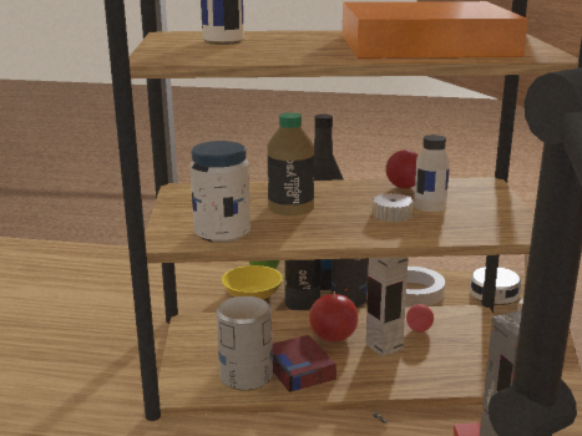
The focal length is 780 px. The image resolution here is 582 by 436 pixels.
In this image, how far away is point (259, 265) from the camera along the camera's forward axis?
1372 millimetres

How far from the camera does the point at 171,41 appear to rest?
1.01m

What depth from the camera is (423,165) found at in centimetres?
103.5

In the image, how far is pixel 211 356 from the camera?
44.43 inches

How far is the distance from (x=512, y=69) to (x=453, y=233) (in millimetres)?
223

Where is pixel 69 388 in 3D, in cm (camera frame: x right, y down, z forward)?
(-30.9, 23.7, 108.1)

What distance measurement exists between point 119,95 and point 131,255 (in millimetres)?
192

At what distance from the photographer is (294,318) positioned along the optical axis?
1.23 metres

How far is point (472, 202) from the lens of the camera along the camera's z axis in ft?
3.56

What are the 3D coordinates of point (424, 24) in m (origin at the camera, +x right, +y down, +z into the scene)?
(0.151, -0.219, 0.881)

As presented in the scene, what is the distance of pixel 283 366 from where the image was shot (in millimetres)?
1054

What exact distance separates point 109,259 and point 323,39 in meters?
0.68

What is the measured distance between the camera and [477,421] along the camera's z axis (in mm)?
999

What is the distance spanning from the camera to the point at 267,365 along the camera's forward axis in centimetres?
104.7

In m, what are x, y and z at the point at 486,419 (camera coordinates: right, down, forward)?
(0.228, 0.235, 0.891)

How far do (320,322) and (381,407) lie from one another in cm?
16.6
